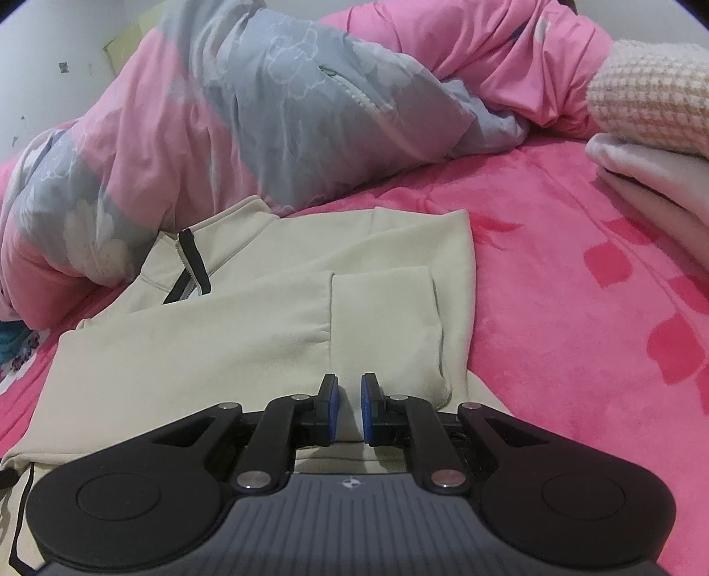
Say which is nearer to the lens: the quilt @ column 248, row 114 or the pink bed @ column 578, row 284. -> the pink bed
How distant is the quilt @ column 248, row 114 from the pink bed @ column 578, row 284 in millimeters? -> 355 millimetres
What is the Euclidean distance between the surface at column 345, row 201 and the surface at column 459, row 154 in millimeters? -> 160 millimetres
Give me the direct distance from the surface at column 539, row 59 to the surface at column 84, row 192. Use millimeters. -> 592 millimetres
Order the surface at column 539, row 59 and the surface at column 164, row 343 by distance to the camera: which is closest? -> the surface at column 164, row 343
